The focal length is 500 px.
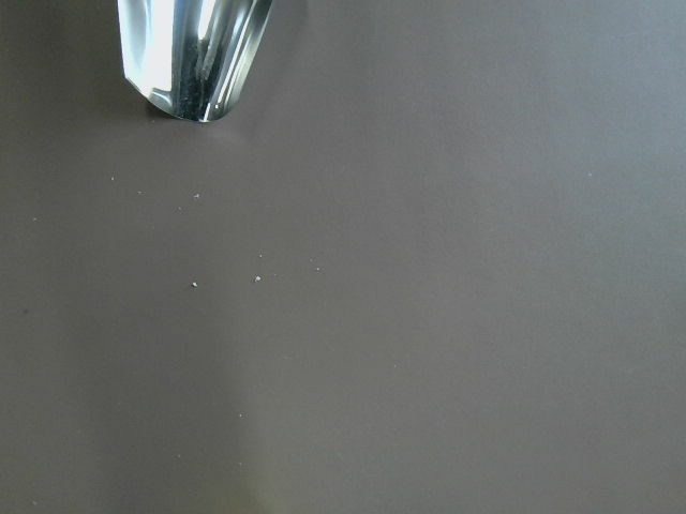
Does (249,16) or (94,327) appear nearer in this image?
(249,16)

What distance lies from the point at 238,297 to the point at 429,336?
0.124 metres

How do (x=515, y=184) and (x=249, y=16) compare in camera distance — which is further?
(x=515, y=184)

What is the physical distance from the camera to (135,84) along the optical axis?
0.290 meters

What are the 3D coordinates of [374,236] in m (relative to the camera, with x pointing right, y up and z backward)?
(0.019, 0.012, -0.315)

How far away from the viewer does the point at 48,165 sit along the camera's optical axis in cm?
30.8

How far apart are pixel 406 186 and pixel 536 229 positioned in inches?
3.46

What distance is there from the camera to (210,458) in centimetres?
31.4

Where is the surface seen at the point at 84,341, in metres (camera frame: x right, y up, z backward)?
(-0.163, -0.054, -0.310)

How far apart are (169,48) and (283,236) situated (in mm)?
127

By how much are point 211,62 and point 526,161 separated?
0.667 feet

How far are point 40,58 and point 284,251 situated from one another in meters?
0.193

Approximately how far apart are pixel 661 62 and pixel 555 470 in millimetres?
273

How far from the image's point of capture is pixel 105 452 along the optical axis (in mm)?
312

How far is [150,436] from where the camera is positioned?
1.025 feet

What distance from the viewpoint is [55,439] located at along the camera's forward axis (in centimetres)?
31.0

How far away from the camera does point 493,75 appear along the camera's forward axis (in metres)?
0.315

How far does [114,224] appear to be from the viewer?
1.015ft

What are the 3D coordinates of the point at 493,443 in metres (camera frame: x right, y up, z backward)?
(0.096, -0.122, -0.319)

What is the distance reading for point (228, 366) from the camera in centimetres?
31.3
